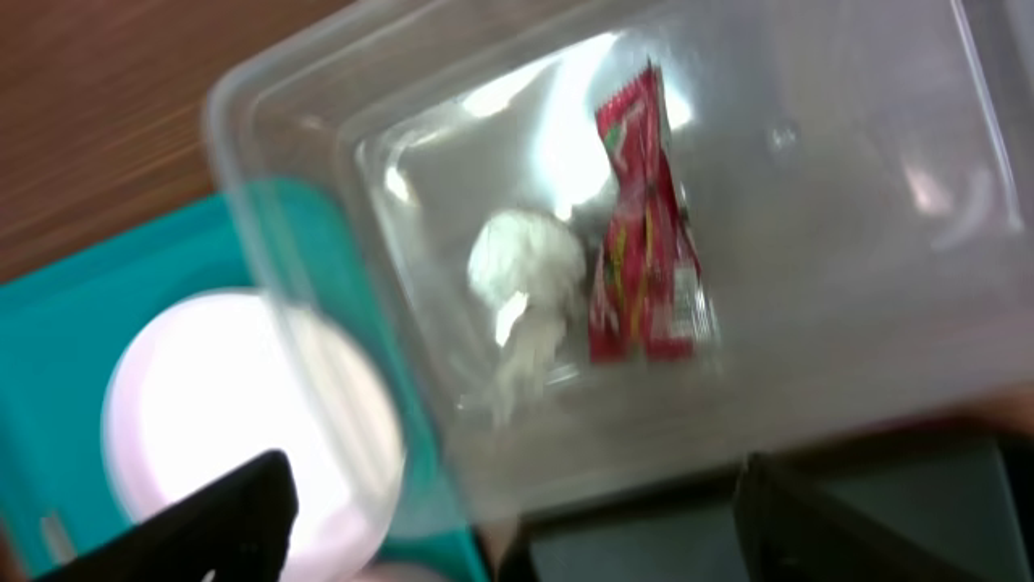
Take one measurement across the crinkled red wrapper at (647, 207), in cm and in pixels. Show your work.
Actual span: about 13.0 cm
Edge pixels: (642, 348), (653, 67)
Span in pixels = sqrt((653 - 642)^2 + (348 - 67)^2) = 281 px
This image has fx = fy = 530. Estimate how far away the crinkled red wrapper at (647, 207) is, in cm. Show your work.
Depth = focal length * actual span / span in pixels = 530 * 13.0 / 281 = 24.5 cm
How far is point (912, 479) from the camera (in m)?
0.260
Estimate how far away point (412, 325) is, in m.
0.293
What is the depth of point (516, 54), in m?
0.261
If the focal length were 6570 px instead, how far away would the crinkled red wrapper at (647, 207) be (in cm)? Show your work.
Depth = focal length * actual span / span in pixels = 6570 * 13.0 / 281 = 304.0 cm
